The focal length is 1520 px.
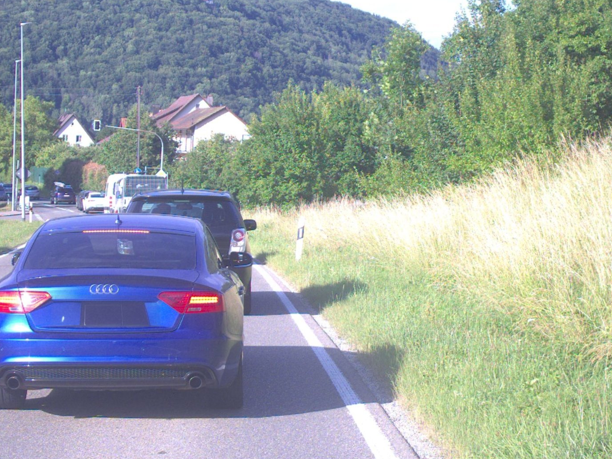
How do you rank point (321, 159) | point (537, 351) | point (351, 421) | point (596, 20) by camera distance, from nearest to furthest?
point (351, 421)
point (537, 351)
point (596, 20)
point (321, 159)

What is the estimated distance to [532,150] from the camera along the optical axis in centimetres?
3247

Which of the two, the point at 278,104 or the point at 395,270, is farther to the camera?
the point at 278,104

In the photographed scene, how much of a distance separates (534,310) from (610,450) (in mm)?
6021

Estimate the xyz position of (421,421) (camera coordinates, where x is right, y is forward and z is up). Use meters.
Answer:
(0.80, 10.50, -1.32)

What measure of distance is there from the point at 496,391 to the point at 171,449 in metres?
2.50

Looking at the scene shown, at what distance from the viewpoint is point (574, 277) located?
14944mm

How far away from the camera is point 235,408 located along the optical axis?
34.5 feet

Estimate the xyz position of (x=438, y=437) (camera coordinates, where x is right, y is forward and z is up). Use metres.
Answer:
(0.85, 9.78, -1.33)

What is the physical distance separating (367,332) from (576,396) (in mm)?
6795

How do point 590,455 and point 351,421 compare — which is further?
point 351,421

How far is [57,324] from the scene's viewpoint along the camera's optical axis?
9818 mm

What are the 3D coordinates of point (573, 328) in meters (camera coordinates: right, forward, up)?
(2.53, 14.39, -0.93)

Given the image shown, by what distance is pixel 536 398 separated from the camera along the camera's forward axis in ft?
32.6

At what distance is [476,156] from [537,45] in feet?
14.2

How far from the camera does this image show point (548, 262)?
53.3 feet

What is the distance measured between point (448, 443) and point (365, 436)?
629mm

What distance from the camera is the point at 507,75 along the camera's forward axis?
128 ft

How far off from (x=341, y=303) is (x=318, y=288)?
3461mm

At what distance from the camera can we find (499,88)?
111ft

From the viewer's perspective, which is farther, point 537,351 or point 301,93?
point 301,93

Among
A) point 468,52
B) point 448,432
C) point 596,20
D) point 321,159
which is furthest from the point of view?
point 321,159

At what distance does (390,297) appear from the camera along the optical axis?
20153mm
